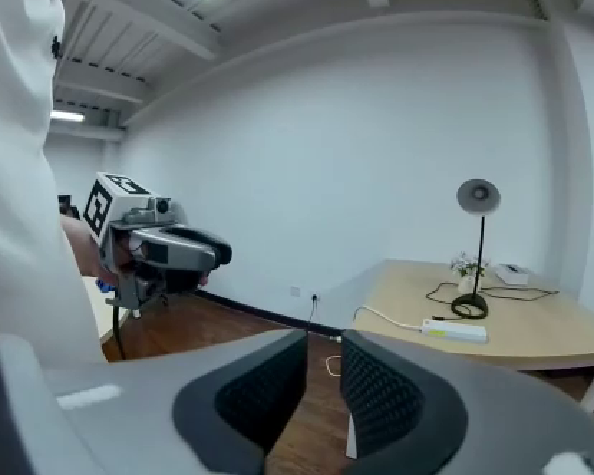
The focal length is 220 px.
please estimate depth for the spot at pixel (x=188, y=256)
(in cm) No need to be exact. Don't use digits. twenty-one centimetres
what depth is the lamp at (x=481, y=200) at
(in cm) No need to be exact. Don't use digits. fifty-nine centimetres
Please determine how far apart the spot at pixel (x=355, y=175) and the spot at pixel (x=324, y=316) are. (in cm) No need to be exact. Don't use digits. one hundred twenty-two centimetres
